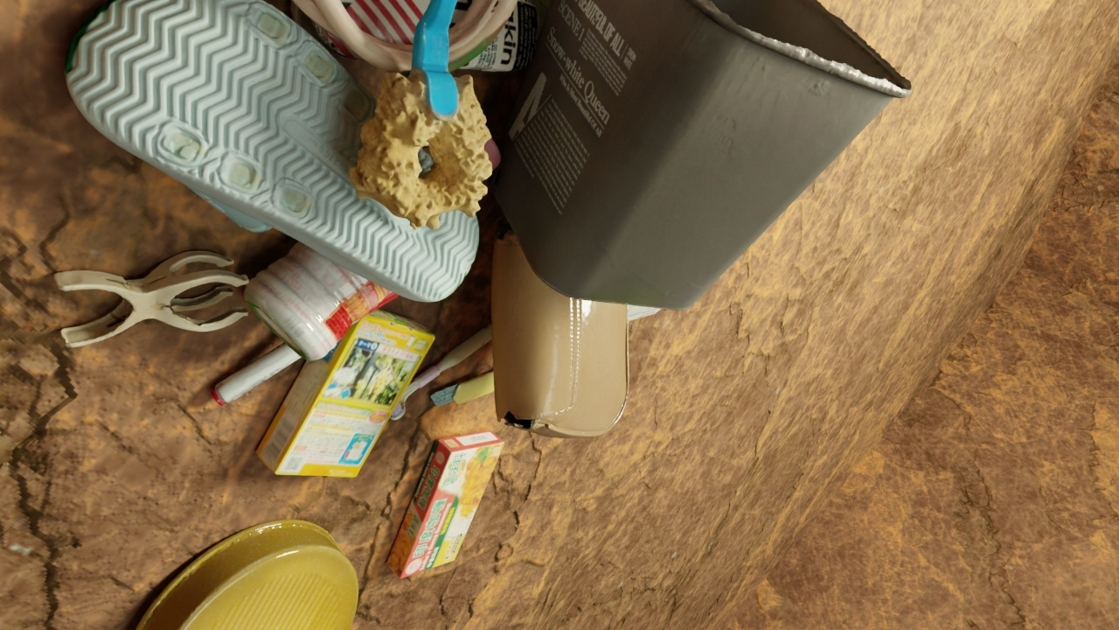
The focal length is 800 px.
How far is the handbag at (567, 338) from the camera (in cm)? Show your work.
Edge pixels: (515, 235), (515, 427)
Physical size ≈ 16.6 cm
Apparent size = 427 - 235 = 192 px
Depth = focal length × physical size / apparent size = 800 × 16.6 / 192 = 69.2 cm
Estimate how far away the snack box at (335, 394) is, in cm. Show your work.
Edge pixels: (391, 313), (298, 475)
Physical size ≈ 14.6 cm
Apparent size = √((391 - 298)² + (475 - 313)²) = 187 px
Depth = focal length × physical size / apparent size = 800 × 14.6 / 187 = 62.5 cm
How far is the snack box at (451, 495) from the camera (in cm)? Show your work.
Edge pixels: (471, 434), (415, 573)
Physical size ≈ 15.3 cm
Apparent size = √((471 - 415)² + (573 - 434)²) = 150 px
Depth = focal length × physical size / apparent size = 800 × 15.3 / 150 = 81.6 cm
